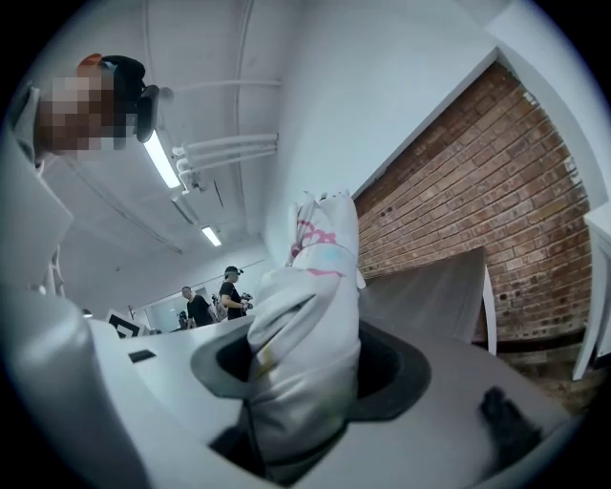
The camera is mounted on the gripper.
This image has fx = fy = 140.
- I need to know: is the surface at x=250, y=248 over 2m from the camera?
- yes
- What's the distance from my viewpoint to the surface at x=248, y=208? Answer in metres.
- Roughly 3.54m from the viewpoint.
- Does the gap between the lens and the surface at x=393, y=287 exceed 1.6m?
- no
